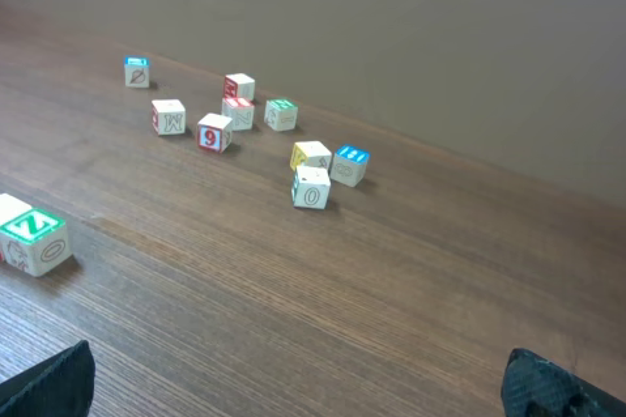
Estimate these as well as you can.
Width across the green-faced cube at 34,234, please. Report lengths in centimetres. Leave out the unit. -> 4.4
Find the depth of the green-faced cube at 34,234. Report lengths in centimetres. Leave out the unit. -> 27.3
